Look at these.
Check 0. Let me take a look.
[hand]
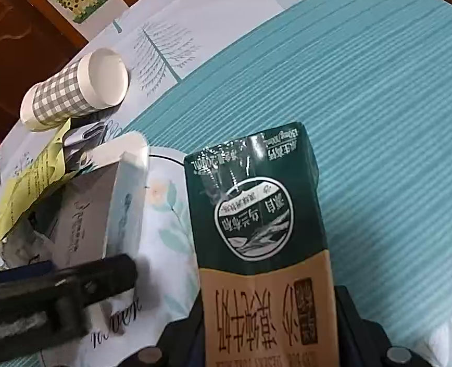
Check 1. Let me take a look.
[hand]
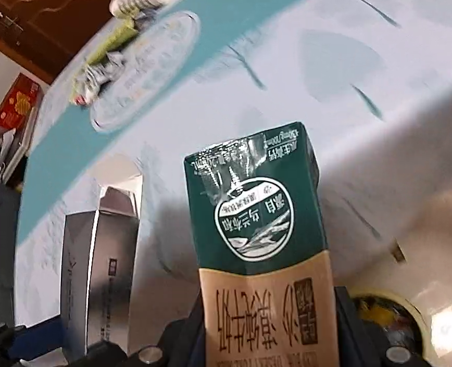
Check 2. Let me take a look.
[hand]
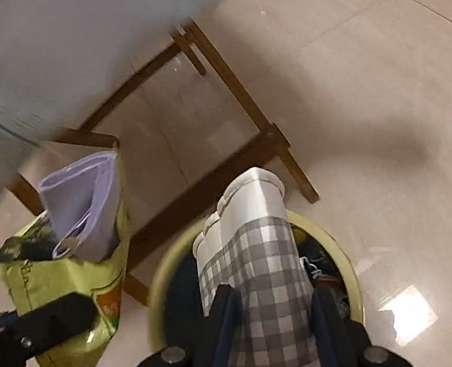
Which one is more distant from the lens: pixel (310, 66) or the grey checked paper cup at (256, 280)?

pixel (310, 66)

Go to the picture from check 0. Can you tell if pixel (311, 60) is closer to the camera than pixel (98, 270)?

no

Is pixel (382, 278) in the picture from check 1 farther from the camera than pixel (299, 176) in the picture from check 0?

yes

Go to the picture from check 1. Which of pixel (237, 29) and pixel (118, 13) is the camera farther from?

pixel (118, 13)

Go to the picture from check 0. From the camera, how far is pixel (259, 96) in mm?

approximately 190 millimeters

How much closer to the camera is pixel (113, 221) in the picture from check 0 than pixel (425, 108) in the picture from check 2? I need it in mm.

356 millimeters

